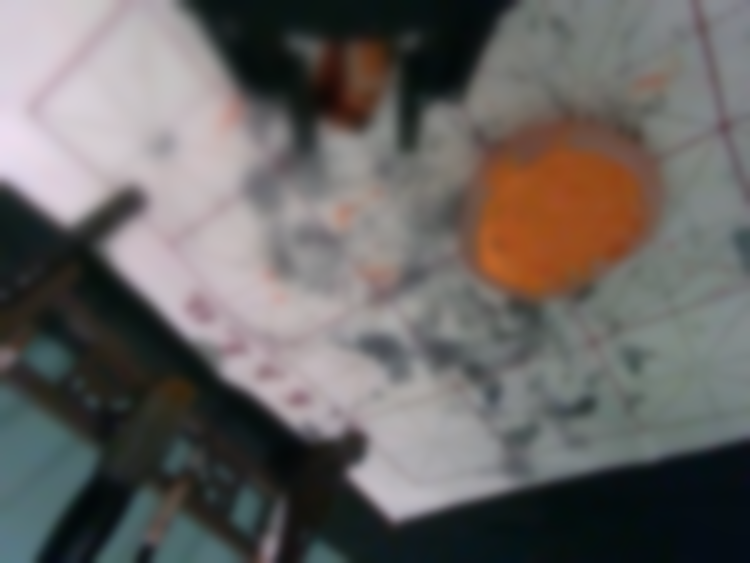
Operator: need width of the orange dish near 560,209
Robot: 10 cm
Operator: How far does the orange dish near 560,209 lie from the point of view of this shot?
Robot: 23 cm
